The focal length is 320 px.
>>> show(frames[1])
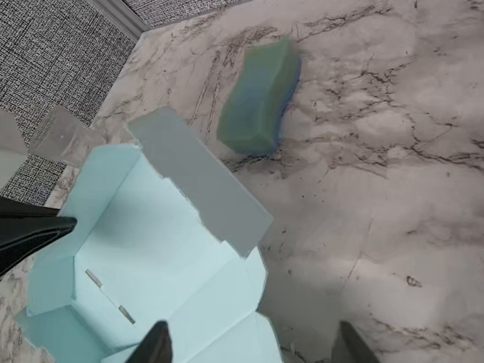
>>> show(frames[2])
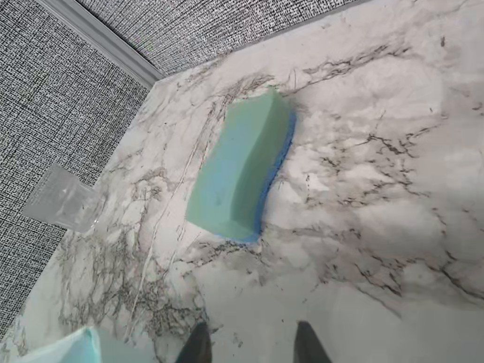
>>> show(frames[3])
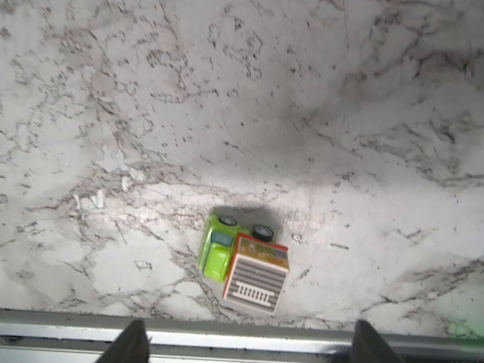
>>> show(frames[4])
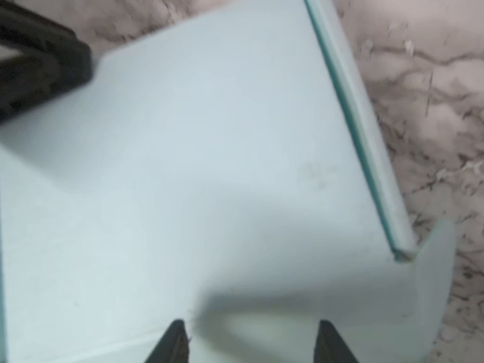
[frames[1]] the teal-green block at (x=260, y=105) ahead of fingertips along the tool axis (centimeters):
22.5
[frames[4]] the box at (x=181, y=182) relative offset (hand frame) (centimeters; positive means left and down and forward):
(+2.4, -3.0, +3.6)
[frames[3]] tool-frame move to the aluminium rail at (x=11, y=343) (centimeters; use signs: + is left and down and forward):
(+15.9, +11.0, +7.6)
